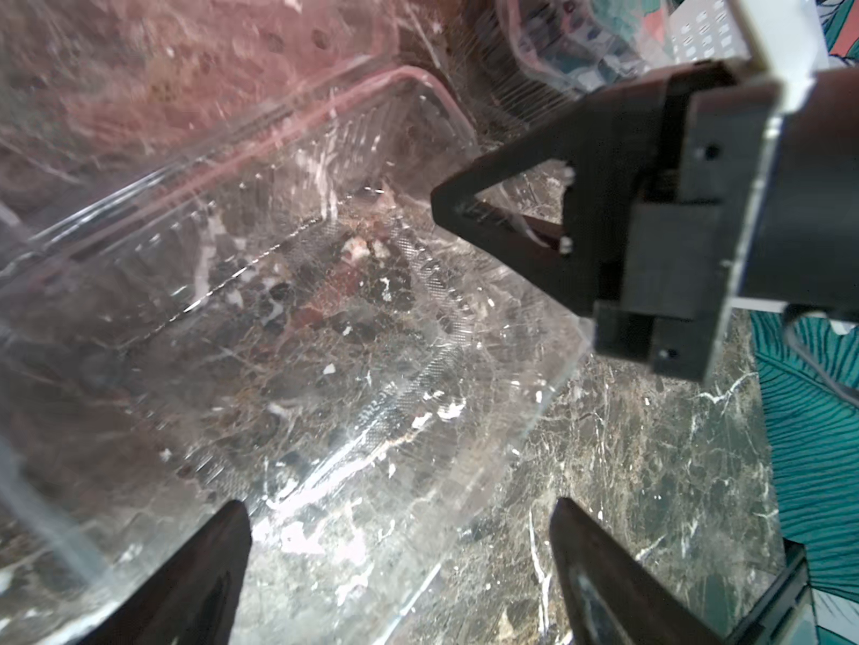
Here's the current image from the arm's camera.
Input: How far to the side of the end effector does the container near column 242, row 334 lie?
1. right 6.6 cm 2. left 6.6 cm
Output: 2
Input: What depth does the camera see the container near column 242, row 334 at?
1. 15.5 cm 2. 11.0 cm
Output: 1
